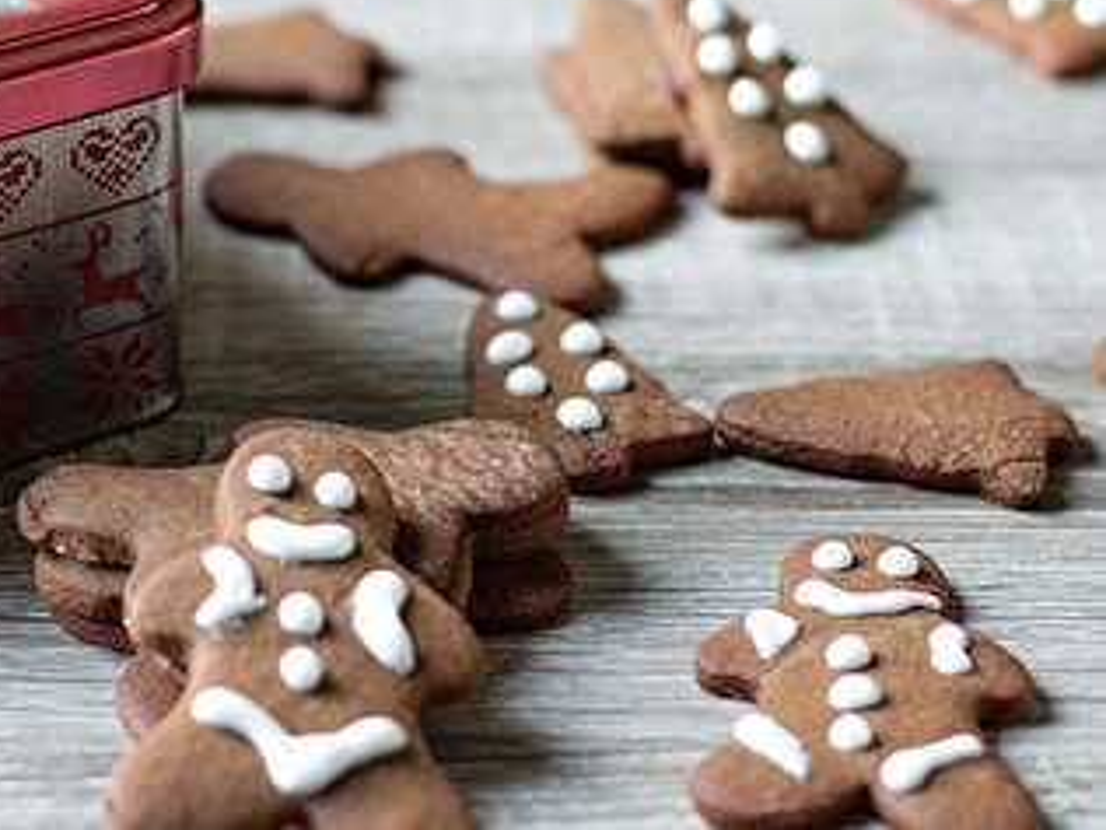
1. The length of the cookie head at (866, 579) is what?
30 mm.
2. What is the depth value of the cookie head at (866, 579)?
962 mm.
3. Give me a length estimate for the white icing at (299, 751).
35 mm.
